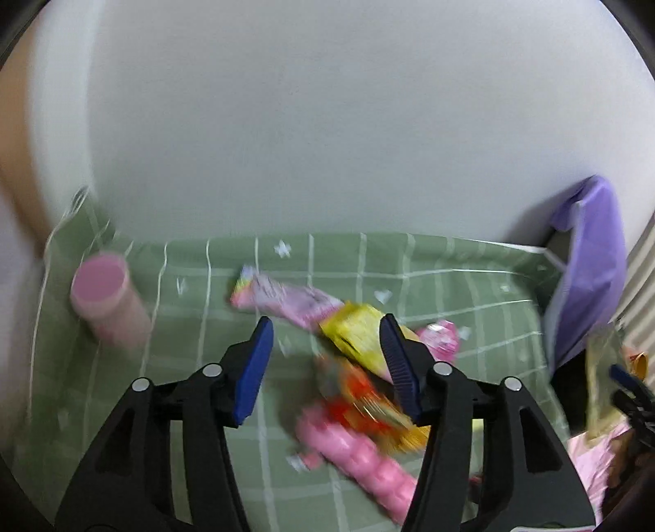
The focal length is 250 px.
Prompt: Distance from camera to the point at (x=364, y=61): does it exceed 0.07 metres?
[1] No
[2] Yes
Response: [2] Yes

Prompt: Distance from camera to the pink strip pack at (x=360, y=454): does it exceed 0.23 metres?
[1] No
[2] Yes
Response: [1] No

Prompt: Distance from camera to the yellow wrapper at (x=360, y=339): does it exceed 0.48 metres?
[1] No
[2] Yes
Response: [1] No

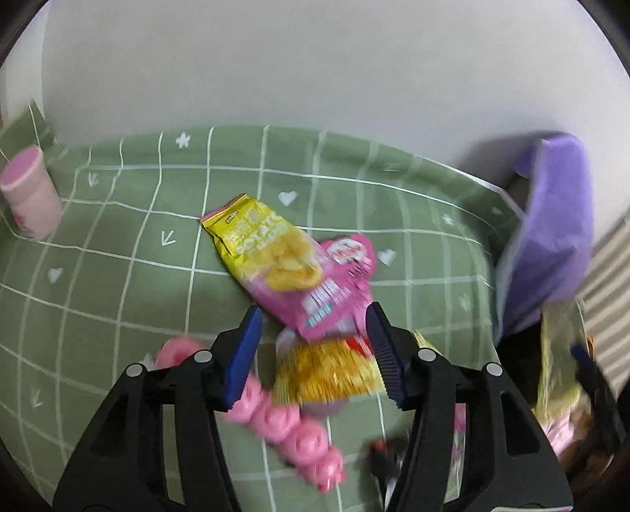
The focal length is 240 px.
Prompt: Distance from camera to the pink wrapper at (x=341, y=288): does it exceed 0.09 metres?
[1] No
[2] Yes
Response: [2] Yes

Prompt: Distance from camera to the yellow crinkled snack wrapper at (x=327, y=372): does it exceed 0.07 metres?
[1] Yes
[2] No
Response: [1] Yes

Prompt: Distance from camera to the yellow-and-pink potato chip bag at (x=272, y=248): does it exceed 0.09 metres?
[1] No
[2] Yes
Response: [2] Yes

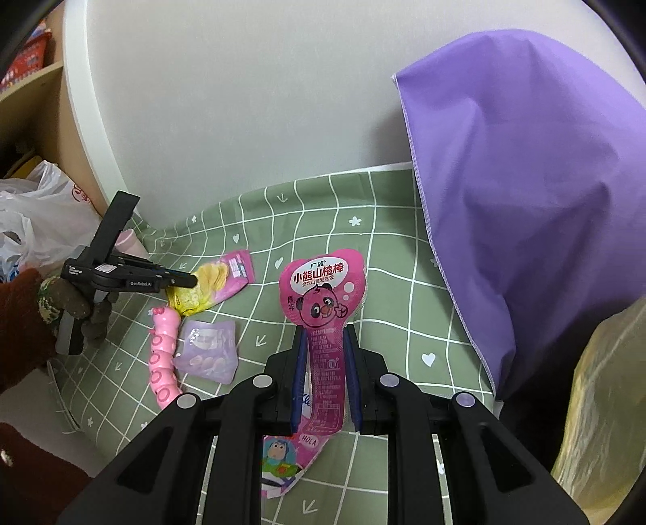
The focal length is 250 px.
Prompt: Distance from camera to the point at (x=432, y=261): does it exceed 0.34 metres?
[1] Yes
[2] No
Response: [2] No

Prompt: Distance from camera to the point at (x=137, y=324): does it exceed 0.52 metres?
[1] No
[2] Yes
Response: [1] No

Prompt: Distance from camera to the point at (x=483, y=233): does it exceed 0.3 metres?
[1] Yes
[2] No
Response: [2] No

